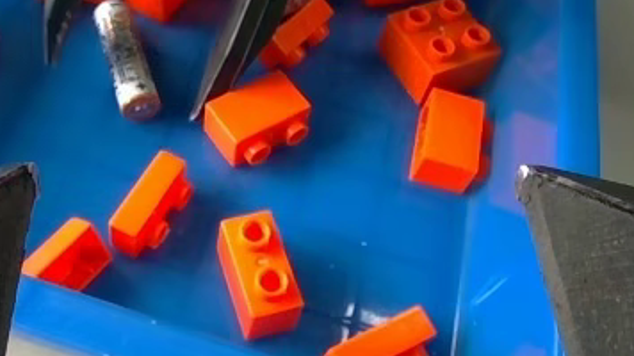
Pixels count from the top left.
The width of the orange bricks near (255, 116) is 1 inch.
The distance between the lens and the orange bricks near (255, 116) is 9 inches.
